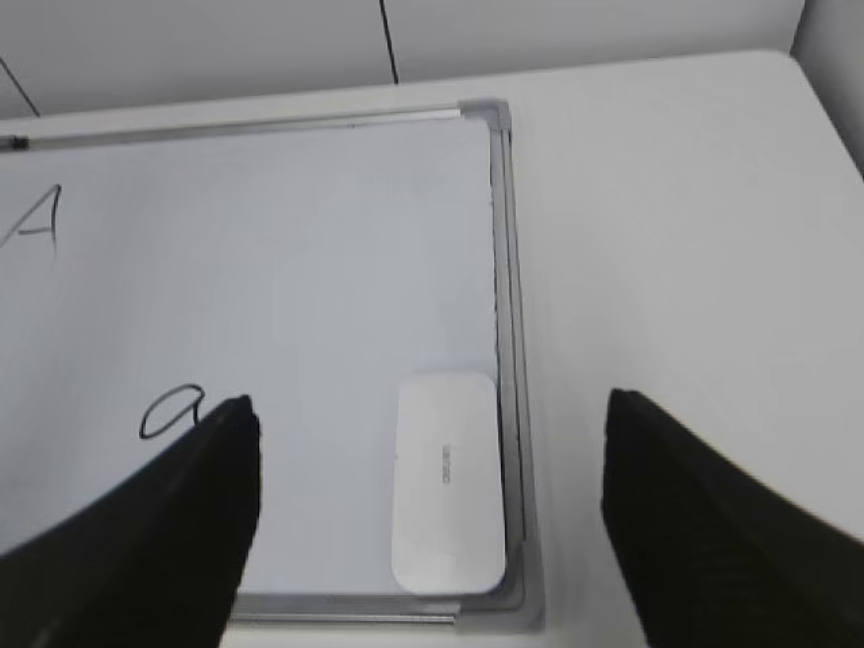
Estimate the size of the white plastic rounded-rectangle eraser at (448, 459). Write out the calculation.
Actual size ≈ 13.0 cm
Endpoints: (448, 374), (448, 594)
Size in the image = 594 − 374 = 220 px
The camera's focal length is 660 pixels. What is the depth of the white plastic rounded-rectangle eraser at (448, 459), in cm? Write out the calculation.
Depth = focal length × actual size ÷ size in the image = 660 × 13.0 ÷ 220 = 39.0 cm
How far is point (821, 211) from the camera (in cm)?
49.6
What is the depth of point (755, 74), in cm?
59.6
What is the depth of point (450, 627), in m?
0.356
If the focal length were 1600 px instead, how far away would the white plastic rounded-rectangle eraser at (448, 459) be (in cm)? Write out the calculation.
Depth = focal length × actual size ÷ size in the image = 1600 × 13.0 ÷ 220 = 94.5 cm
